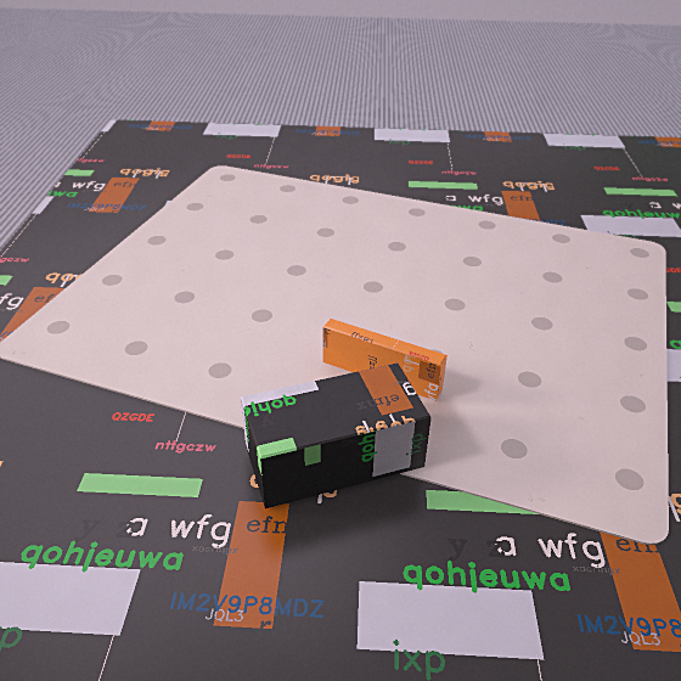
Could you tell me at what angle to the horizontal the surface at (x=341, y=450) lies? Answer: 90 deg
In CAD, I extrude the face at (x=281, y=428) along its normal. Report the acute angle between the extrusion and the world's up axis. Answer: 0 deg
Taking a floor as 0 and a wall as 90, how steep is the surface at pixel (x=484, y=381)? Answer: 0 deg
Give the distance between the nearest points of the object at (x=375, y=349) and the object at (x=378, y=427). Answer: 1.8 centimetres
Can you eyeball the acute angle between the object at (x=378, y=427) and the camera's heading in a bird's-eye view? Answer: 71 deg
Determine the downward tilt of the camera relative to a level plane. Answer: 39 deg
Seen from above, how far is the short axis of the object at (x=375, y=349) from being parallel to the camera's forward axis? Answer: 27 deg
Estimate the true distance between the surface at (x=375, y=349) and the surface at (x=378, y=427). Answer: 7.1 centimetres
